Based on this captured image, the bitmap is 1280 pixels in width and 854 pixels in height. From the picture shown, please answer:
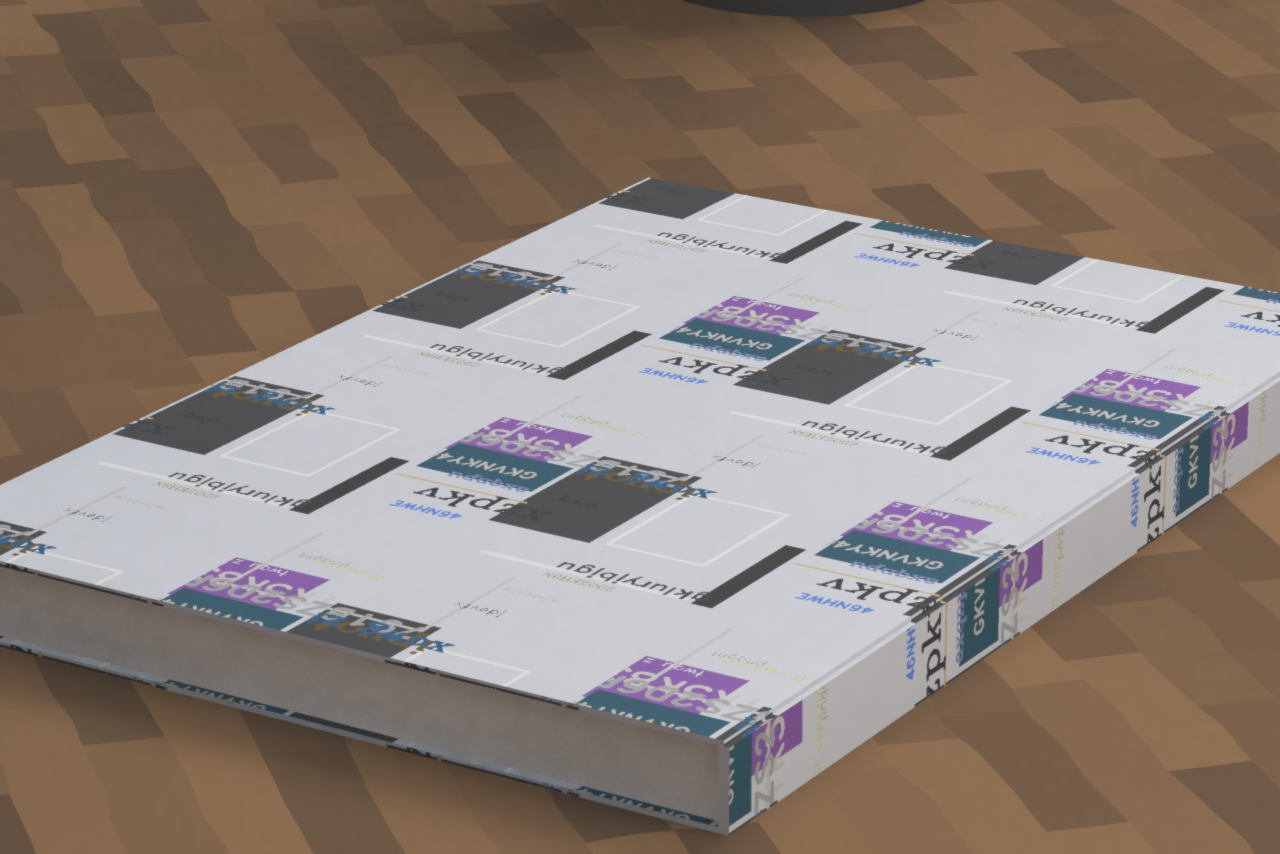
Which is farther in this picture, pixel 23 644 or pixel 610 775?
pixel 23 644

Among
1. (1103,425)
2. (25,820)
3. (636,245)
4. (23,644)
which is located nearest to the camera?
(25,820)

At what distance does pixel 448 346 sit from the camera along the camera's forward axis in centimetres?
92.4

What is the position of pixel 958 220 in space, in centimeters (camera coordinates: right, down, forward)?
(6.9, -4.5, 105.0)

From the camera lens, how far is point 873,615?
79.7 cm

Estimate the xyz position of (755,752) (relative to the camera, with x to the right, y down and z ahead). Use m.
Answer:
(0.018, 0.051, 0.756)

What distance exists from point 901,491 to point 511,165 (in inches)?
10.21

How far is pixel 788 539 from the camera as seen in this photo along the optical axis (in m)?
0.829

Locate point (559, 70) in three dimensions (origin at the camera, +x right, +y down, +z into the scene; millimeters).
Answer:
(-19, -85, 1162)

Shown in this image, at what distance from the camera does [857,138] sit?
1108 millimetres

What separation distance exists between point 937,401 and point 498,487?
0.299 ft

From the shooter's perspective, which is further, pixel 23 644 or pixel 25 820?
pixel 23 644

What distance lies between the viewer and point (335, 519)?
83.8cm

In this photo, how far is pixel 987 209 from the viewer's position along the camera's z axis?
1057mm

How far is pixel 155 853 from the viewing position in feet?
2.455

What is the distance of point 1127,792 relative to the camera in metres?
0.769

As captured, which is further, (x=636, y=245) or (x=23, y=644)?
(x=636, y=245)

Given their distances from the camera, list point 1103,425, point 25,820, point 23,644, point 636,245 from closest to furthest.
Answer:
point 25,820 → point 23,644 → point 1103,425 → point 636,245

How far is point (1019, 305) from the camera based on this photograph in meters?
0.946

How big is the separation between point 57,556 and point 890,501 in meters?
0.145

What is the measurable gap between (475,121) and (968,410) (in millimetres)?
261

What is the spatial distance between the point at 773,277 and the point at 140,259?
0.480ft

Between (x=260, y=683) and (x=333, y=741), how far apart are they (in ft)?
0.062
